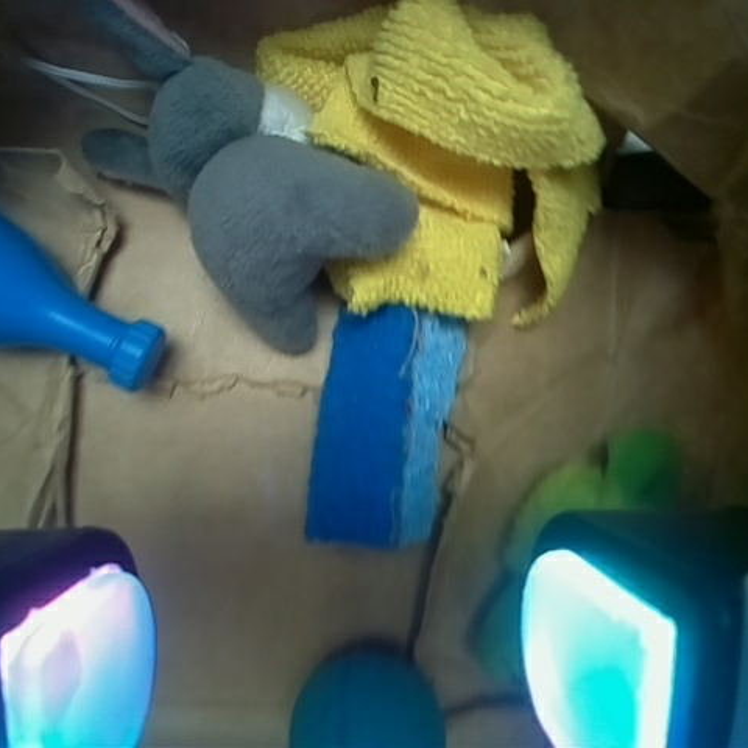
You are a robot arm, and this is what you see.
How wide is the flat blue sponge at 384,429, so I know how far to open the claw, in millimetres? 30
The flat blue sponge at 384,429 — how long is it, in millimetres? 56
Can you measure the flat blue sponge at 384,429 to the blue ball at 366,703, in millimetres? 66
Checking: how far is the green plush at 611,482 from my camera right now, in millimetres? 131
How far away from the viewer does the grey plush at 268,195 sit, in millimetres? 98
